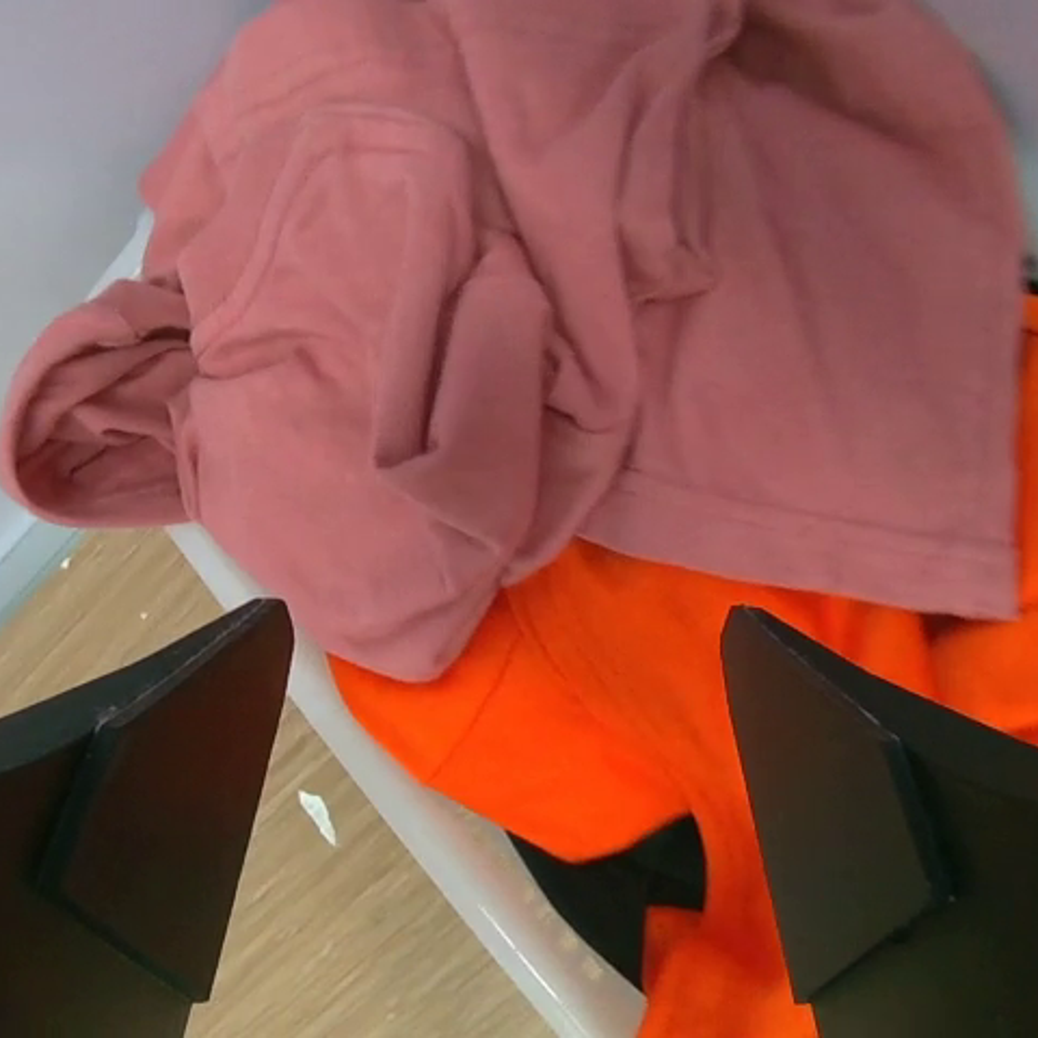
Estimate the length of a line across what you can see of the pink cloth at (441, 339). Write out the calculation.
Physical span ≈ 27.3 cm
Edges: (42, 339), (1017, 339)
Apparent span = 1017 - 42 = 975 px
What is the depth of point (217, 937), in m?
0.12
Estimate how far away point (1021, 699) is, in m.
0.22
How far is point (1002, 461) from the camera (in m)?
0.22
